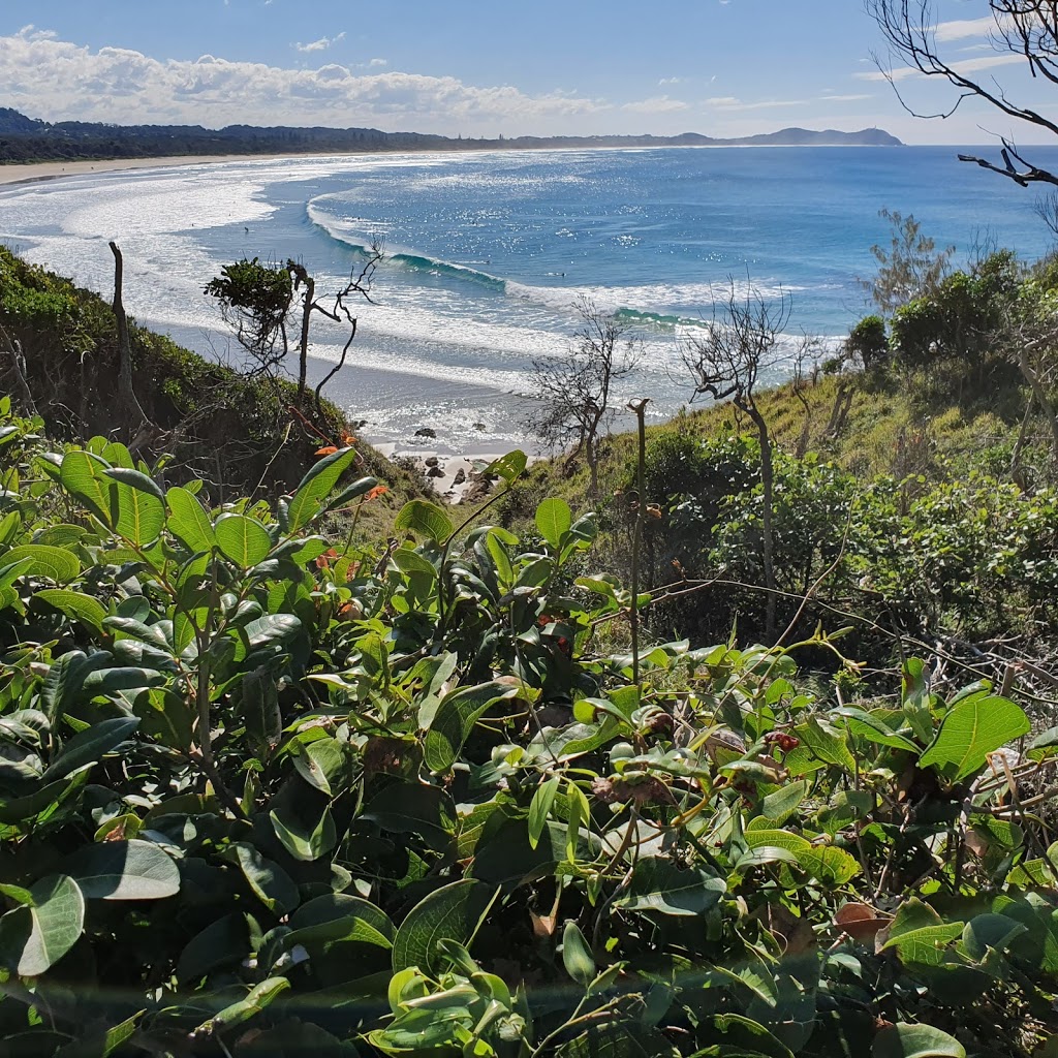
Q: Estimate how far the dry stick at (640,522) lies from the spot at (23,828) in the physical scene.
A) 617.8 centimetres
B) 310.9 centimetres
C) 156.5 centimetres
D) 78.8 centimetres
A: C) 156.5 centimetres
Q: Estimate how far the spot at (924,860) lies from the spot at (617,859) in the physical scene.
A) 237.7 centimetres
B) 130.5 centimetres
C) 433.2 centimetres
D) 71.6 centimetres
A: D) 71.6 centimetres
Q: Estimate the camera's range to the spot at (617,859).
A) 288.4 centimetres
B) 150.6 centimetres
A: A) 288.4 centimetres
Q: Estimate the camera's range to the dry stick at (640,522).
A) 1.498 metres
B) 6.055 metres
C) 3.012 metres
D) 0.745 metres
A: C) 3.012 metres
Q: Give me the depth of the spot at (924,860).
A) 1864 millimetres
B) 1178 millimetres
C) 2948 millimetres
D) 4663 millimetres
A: C) 2948 millimetres
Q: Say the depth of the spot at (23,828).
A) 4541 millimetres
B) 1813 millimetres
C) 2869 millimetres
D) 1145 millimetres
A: C) 2869 millimetres
